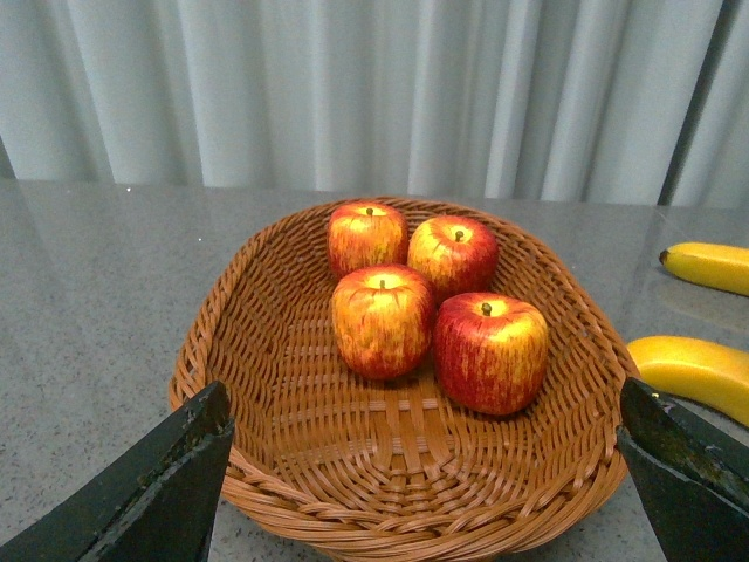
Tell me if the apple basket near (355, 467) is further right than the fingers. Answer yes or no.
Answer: no
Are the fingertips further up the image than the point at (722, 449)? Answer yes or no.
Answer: yes
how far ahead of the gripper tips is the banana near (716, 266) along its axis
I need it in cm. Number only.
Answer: 30.2
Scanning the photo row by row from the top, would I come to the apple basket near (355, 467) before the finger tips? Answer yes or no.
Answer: no
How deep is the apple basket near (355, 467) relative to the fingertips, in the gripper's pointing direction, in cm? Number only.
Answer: 8.6
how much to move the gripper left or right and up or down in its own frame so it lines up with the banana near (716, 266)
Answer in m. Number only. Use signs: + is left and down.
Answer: (-0.308, 0.127)
